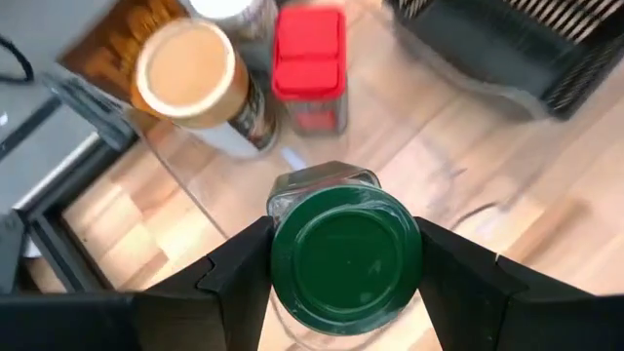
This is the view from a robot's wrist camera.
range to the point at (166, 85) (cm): 17.6
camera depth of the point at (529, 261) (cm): 24.1
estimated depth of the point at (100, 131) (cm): 27.1
